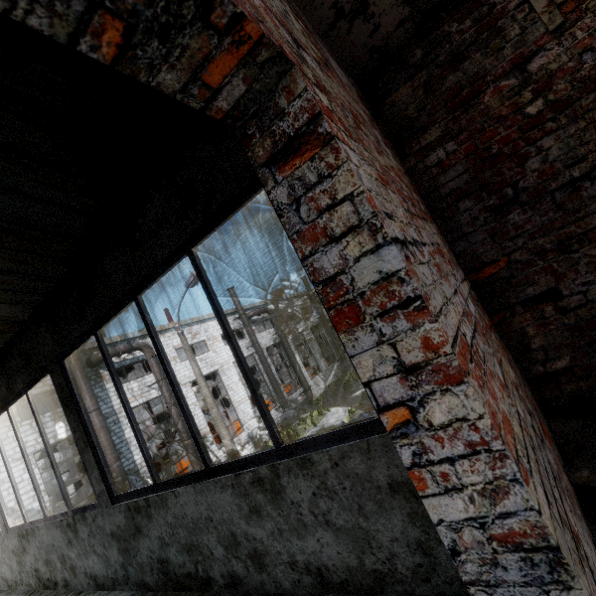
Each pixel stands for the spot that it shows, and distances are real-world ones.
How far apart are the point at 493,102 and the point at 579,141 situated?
2.15ft

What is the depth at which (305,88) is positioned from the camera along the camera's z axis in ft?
3.33

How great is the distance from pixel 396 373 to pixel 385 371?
0.11 ft

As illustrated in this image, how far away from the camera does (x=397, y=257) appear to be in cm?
94

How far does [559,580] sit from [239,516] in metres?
1.88

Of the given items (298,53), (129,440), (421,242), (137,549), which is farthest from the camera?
(129,440)

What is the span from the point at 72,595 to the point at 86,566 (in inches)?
21.0

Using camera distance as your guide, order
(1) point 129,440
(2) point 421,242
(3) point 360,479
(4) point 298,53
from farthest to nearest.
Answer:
(1) point 129,440, (3) point 360,479, (2) point 421,242, (4) point 298,53

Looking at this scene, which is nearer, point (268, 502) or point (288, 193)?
point (288, 193)

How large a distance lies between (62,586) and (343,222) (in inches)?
219

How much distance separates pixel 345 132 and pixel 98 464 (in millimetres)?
3612

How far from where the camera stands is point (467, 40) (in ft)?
7.86

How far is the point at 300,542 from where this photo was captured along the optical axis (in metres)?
1.95

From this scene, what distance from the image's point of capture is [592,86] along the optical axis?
208 cm

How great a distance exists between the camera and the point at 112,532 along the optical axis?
10.2ft

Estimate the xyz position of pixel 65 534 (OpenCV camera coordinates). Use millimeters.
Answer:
(-2620, 2669, 3681)

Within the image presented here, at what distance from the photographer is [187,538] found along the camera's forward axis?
2530 mm

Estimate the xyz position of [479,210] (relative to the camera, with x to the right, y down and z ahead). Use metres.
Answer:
(1.46, -0.71, 2.51)

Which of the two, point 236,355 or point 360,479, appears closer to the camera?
point 360,479

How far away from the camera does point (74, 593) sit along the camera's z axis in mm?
3667

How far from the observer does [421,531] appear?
1.56m

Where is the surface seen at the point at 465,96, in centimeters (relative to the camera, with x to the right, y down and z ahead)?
(132, -158, 245)

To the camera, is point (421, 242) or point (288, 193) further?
point (421, 242)
